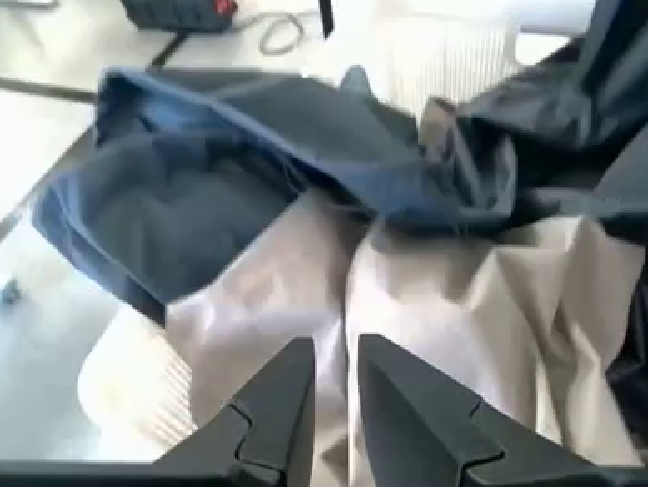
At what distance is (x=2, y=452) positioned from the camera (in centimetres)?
132.6

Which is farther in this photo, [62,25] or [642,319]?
[62,25]

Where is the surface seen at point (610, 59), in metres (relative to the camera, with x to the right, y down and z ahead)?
(0.123, -0.079, 0.241)

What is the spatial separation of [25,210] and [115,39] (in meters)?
1.317

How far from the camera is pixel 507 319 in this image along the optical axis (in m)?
0.207

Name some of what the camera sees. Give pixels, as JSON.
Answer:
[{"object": "khaki trousers", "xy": [333, 319]}]

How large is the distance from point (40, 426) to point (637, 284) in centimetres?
150.7

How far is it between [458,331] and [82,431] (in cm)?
140.2

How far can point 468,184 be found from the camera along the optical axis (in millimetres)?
265

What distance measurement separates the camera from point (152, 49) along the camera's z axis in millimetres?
2737

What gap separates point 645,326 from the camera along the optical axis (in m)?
0.247

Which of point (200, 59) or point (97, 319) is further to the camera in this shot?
point (200, 59)

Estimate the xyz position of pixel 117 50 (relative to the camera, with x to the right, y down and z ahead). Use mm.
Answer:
(-1079, -1002, 2769)

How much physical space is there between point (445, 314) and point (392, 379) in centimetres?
12.7

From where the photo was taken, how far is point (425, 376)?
8.3 cm

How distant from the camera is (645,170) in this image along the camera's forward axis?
24.5cm

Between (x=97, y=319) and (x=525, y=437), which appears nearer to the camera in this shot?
(x=525, y=437)

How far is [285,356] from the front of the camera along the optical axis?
0.091 metres
